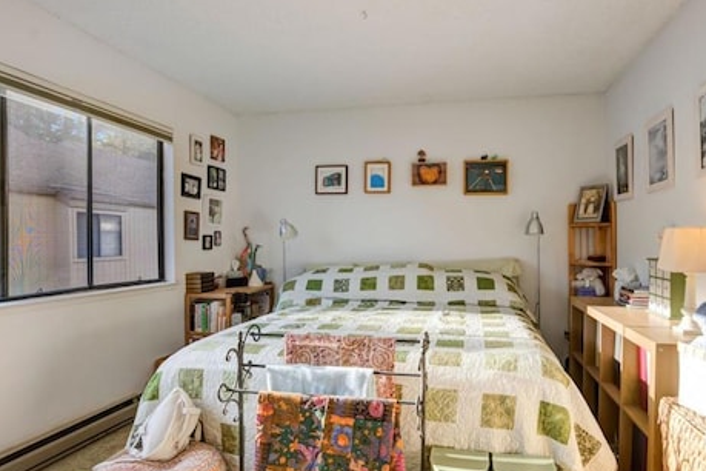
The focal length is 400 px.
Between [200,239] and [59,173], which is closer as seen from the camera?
[59,173]

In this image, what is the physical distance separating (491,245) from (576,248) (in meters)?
0.71

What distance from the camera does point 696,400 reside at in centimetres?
127

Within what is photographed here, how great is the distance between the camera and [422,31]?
2.47 meters

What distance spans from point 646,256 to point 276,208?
3.18 meters

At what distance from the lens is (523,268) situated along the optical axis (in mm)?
3465

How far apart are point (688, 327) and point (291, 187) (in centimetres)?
335

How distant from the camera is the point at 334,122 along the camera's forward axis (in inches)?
157

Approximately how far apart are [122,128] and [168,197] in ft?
2.00

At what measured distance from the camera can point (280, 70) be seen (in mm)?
3149

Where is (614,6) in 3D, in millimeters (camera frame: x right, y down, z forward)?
(1434, -1242, 2121)

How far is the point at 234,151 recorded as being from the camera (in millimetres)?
4232

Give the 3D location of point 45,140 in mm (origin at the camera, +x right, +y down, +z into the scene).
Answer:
(-1779, -545, 2591)

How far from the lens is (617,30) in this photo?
235 cm

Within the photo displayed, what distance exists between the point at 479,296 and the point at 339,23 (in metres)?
2.12

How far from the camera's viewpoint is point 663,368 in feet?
4.89

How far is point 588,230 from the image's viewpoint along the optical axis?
10.9ft

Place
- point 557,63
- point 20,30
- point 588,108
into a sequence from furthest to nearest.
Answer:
1. point 588,108
2. point 557,63
3. point 20,30

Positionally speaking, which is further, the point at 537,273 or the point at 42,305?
the point at 537,273

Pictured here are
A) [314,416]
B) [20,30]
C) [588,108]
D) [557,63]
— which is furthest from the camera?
[588,108]

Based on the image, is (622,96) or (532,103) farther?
(532,103)

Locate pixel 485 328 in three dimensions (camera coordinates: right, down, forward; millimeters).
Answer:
(783, 548, 2277)

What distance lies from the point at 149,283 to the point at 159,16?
1.84 metres
